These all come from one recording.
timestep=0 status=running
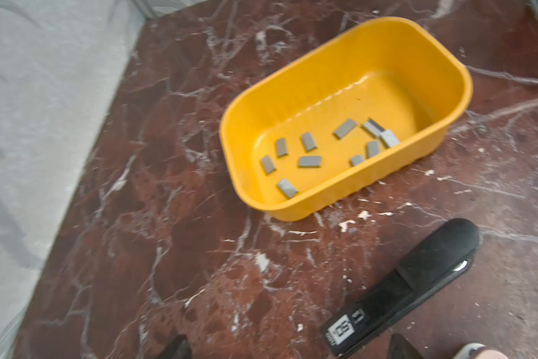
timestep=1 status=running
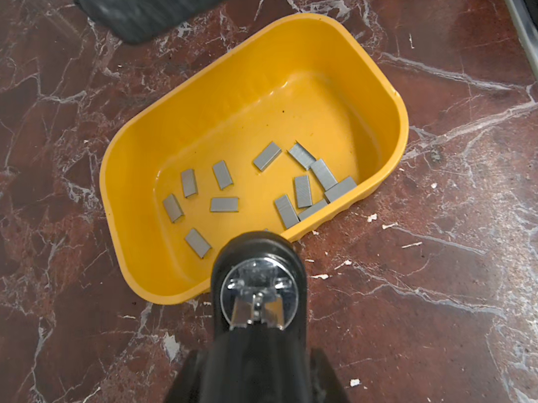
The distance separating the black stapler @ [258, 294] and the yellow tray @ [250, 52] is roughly 24.0 cm.
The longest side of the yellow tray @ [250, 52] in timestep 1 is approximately 24.4 cm.
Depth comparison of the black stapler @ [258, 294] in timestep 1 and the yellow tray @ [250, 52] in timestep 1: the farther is the yellow tray.
